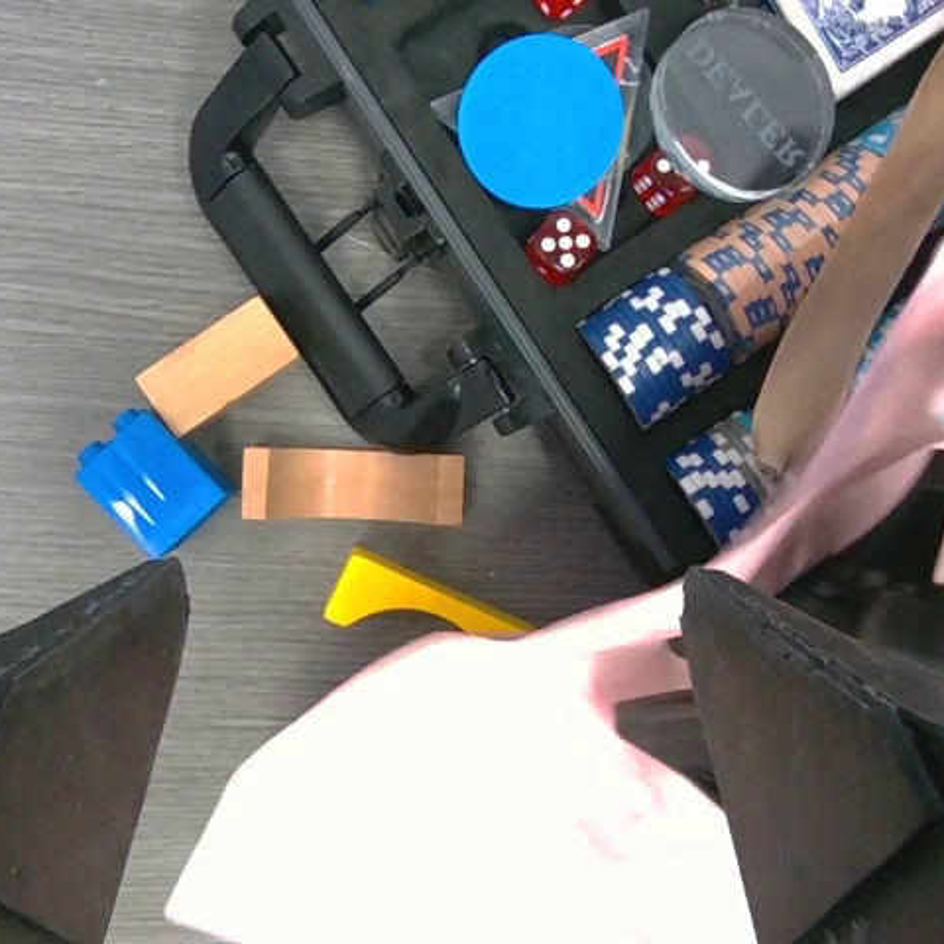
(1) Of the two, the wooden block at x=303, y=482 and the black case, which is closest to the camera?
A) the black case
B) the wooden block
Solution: A
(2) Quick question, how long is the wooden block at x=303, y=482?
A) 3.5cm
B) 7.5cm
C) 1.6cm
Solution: B
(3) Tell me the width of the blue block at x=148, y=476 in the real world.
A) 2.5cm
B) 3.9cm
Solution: B
